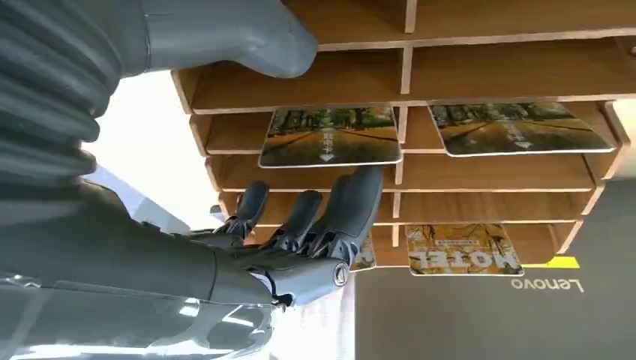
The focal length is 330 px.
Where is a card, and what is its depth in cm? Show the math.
Pixel: (343, 136)
Endpoints: (266, 138), (396, 136)
Size in the image = sqrt((396 - 266)^2 + (138 - 136)^2) = 130 px
Real size: about 5.4 cm
Distance = focal length * real size / size in the image = 330 * 5.4 / 130 = 13.7 cm
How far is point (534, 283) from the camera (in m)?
0.302
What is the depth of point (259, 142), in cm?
17.3
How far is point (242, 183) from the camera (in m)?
0.188
